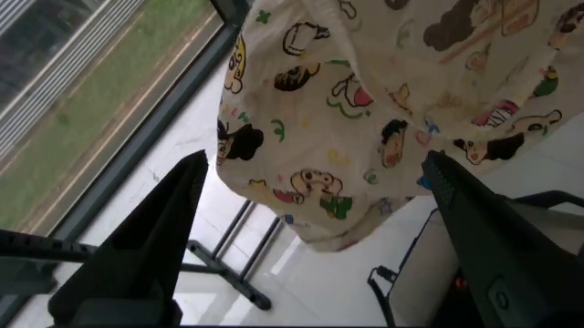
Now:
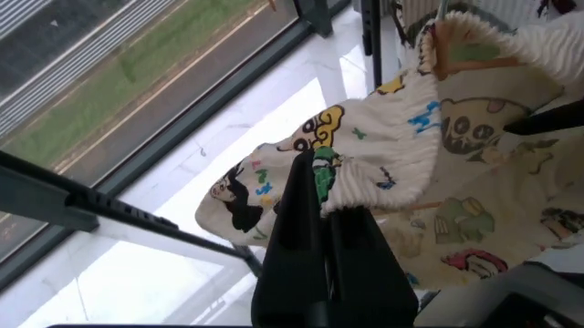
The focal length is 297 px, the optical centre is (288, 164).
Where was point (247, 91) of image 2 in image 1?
[188, 106]
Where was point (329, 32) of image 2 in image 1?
hidden
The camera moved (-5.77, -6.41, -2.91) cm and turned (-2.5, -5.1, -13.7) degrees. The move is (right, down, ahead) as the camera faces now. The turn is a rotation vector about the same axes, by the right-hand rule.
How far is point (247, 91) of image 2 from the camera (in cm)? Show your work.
In image 1: (188, 106)
Lens distortion: small
Without the rotation = (188, 106) rotated by (2.5, 5.1, 13.7) degrees = (233, 75)
Parallax in y = 75 - 91 = -16 px
Pixels from centre = 75 - 164 = -89 px
Depth = (focal length * move down - pixels from centre * move ahead) / parallax = (297 * (-6.41) - (-89) * (-2.91)) / (-16) = (-1903.77 - 258.99) / (-16) = -2162.76 / (-16) = 135.2 cm
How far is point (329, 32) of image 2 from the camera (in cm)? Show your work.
In image 1: hidden, so can't triangulate
Estimated depth ≈ 130.7 cm
